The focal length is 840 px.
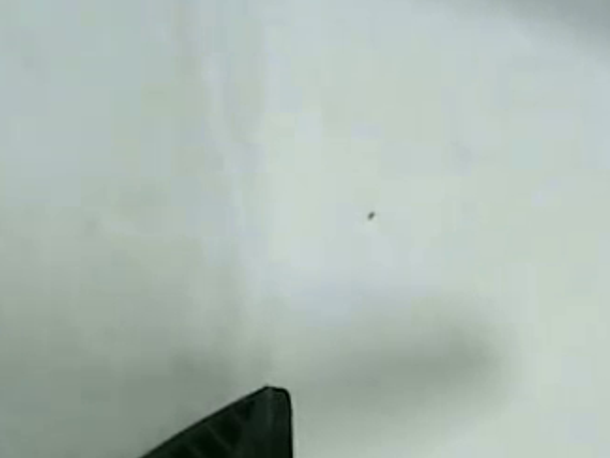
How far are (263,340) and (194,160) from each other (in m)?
0.029

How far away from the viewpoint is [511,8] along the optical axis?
143mm

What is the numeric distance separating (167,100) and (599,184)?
2.93 inches

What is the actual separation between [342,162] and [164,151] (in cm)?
2.8

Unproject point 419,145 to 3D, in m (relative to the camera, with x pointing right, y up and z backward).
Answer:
(0.019, 0.014, -0.138)

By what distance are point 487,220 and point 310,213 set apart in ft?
0.100

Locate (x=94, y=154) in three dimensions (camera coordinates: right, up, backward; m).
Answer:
(-0.030, 0.011, -0.125)

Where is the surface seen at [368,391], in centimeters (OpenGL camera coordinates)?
(1.0, -2.6, -13.4)

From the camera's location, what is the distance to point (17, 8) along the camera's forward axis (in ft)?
0.406

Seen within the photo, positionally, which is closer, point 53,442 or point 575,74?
point 53,442

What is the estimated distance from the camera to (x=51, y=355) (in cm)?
12.2

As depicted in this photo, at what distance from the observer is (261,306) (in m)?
0.130

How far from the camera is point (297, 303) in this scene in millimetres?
132

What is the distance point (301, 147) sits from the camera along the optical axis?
133mm

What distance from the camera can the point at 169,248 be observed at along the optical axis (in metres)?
0.127

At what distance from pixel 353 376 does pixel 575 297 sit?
42 mm

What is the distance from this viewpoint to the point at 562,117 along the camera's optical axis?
0.145 meters

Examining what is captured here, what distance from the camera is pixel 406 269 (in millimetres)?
137
